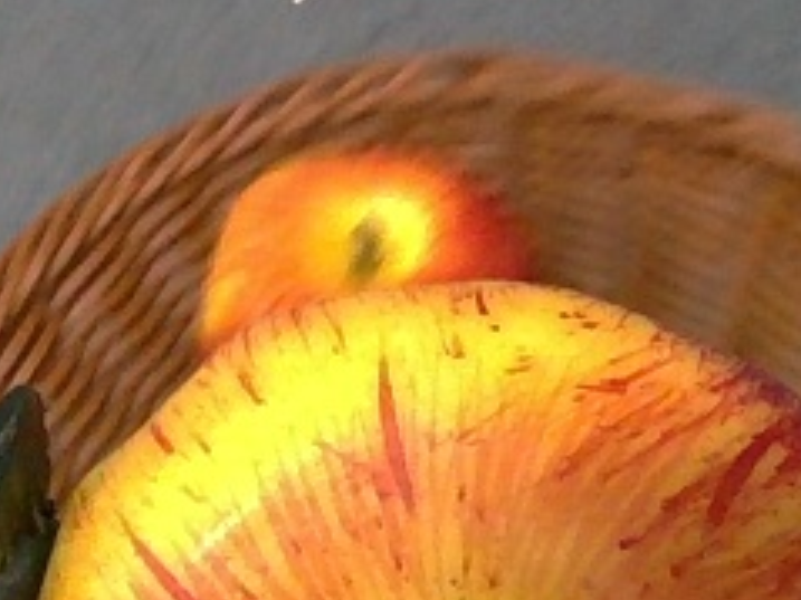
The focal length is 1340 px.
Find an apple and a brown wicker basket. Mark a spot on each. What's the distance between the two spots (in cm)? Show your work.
Apple: at (343, 219), depth ≈ 25.9 cm
Brown wicker basket: at (708, 212), depth ≈ 29.4 cm
Offset across the image ≈ 8.1 cm
Depth offset = 29.4 − 25.9 = 3.5 cm
Straight-line distance = √(offset across the image² + depth offset²) = √(8.1² + 3.5²) = 8.8 cm
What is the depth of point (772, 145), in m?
0.282
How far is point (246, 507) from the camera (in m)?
0.082
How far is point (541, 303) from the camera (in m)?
0.090
